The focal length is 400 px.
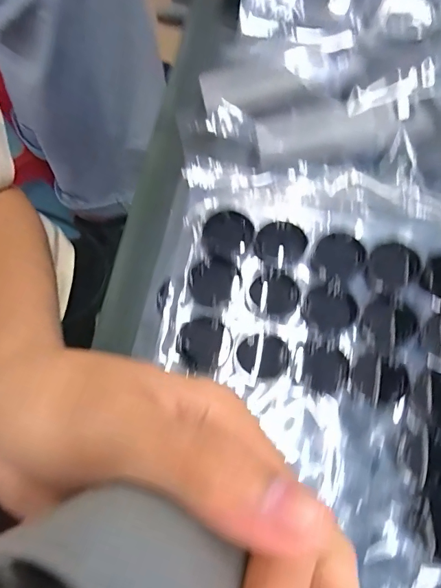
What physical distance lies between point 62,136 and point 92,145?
46 mm

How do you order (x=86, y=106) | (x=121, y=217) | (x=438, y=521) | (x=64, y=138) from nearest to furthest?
(x=438, y=521)
(x=86, y=106)
(x=64, y=138)
(x=121, y=217)

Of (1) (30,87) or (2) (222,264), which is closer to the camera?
(2) (222,264)

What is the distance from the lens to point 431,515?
0.632ft

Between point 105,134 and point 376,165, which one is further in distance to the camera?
point 105,134

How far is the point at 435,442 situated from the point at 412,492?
1.10 inches

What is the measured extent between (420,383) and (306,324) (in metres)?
0.068

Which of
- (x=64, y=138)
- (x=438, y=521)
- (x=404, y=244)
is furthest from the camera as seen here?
(x=64, y=138)

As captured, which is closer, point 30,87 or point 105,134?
point 30,87

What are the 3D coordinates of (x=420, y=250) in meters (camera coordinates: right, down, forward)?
(0.117, -0.026, 0.232)

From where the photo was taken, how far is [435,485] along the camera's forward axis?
0.196 meters

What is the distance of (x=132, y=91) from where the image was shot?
553 millimetres

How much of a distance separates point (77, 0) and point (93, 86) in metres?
0.149

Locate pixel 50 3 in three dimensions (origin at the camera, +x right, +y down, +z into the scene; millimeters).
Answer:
(-165, -283, 385)

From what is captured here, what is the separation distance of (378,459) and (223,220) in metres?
0.155

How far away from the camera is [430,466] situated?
200 mm

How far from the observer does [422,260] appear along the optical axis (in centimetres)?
23.2

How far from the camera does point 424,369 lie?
0.707 ft

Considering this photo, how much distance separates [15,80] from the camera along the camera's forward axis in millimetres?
487

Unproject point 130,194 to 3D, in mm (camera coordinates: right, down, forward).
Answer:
(-179, -196, 783)

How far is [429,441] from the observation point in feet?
0.668

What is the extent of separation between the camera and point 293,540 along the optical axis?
0.262 feet
